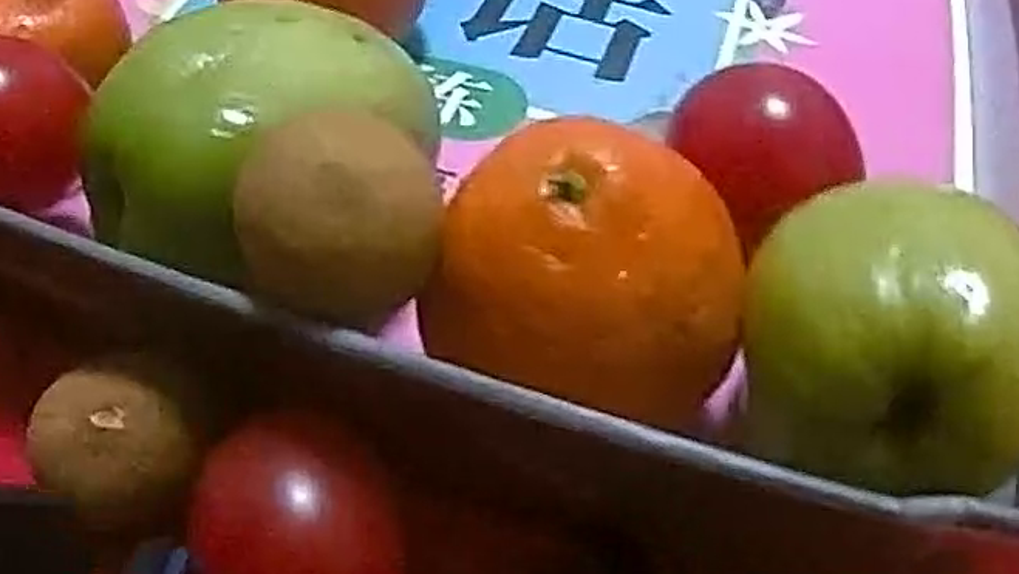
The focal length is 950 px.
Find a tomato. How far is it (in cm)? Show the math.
Location: (299, 531)
Opposite edges: (199, 573), (401, 508)
Size in pixels = sqrt((401 - 199)^2 + (573 - 508)^2) = 212 px
Real size: about 2.6 cm
Distance from the camera = focal length * real size / size in pixels = 950 * 2.6 / 212 = 11.7 cm
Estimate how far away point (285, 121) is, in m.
0.108
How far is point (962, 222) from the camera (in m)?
0.091
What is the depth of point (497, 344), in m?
0.103
